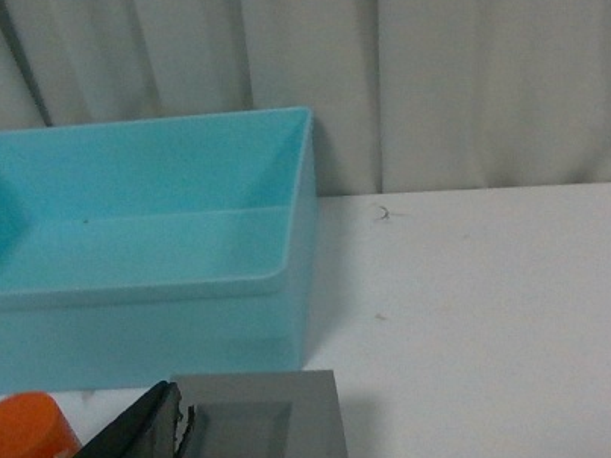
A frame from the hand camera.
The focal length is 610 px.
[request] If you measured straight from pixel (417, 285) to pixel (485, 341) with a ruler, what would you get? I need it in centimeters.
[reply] 7.9
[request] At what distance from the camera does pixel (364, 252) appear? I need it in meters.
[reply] 0.530
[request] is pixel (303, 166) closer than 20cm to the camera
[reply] no
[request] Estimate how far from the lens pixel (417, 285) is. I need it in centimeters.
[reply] 48.7
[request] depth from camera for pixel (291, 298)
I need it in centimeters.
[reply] 38.3
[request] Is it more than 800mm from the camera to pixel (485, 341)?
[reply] no
